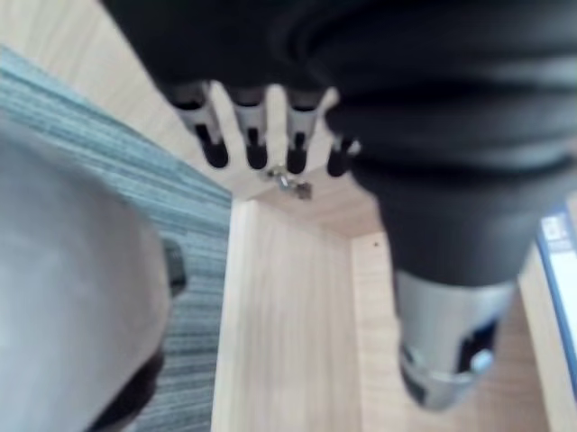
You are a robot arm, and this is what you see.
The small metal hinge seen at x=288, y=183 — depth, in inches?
17.6 inches
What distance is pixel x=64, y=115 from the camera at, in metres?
0.388 metres
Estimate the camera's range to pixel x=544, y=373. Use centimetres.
20.6 centimetres
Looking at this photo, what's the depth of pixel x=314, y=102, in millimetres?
102 millimetres
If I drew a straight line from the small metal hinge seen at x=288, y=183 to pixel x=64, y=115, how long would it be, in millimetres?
335 millimetres
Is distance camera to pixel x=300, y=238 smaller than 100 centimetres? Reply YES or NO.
YES
